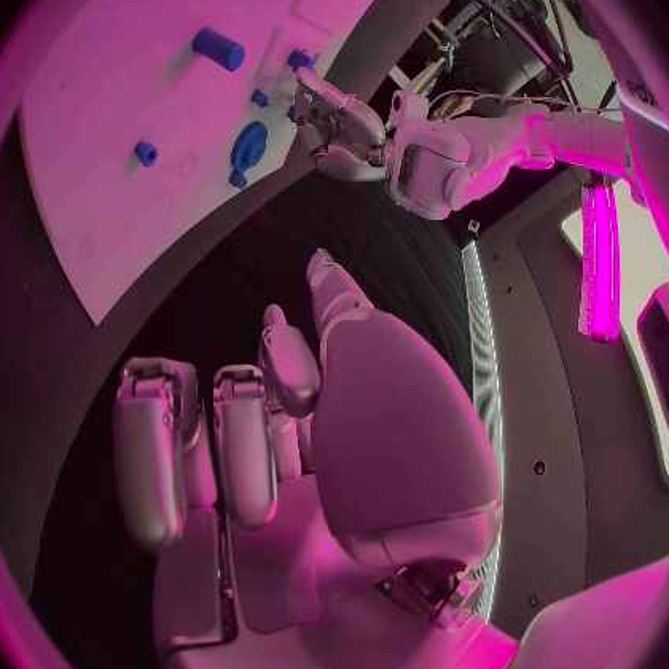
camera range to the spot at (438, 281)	1.64 m
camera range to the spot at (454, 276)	1.95 m
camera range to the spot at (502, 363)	1.27 m
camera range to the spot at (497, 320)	1.50 m
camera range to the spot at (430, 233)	1.95 m
